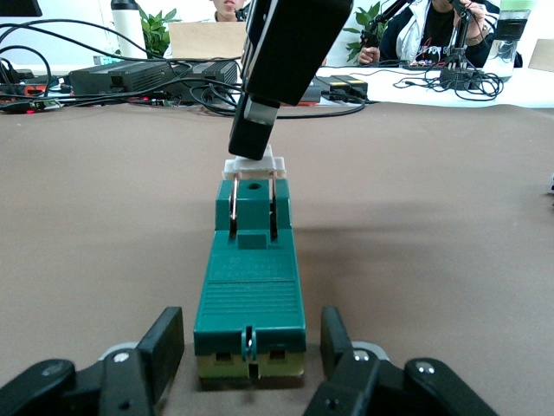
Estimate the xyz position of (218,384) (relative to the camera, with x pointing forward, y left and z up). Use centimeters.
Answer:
(13.8, 2.5, -7.2)

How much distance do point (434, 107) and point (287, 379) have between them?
22.97 inches

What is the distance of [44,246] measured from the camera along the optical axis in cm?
22.7

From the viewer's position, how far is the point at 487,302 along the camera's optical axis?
0.18 m

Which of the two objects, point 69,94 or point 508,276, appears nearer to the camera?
point 508,276

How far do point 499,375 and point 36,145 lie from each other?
0.51 meters

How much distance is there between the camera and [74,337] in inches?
6.29

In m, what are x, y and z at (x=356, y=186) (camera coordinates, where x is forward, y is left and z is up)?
(0.306, -0.070, 0.023)

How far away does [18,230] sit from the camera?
0.798 ft

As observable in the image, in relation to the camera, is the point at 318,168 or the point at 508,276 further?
the point at 318,168

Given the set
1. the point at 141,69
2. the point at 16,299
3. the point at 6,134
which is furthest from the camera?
the point at 141,69

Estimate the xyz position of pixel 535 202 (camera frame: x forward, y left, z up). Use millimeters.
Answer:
(278, -214, 8)

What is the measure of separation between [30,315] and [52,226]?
97 mm

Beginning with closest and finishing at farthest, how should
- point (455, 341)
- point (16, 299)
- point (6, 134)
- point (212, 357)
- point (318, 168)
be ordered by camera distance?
point (212, 357) < point (455, 341) < point (16, 299) < point (318, 168) < point (6, 134)

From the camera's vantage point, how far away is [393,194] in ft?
0.96

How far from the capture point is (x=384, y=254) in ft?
0.71

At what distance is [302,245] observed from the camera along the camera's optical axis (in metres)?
0.23

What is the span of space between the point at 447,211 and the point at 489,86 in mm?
724

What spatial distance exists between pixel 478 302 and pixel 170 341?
157mm

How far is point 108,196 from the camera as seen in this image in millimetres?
292

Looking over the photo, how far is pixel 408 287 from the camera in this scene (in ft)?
0.62

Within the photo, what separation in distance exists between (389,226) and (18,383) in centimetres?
22.0

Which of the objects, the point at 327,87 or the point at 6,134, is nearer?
the point at 6,134
